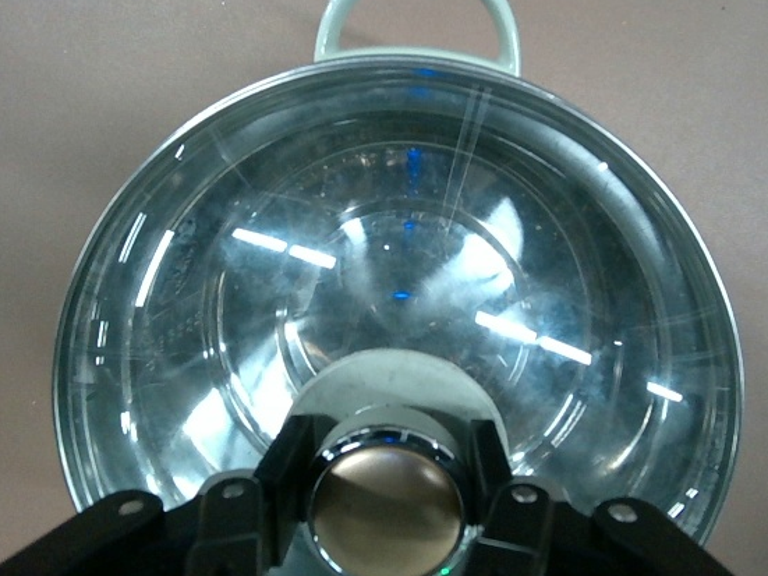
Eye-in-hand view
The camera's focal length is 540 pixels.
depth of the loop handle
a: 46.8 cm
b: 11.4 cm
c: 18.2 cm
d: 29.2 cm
d
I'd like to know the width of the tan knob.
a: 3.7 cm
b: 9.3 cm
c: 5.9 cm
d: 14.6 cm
a
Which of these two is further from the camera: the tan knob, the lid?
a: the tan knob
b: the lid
b
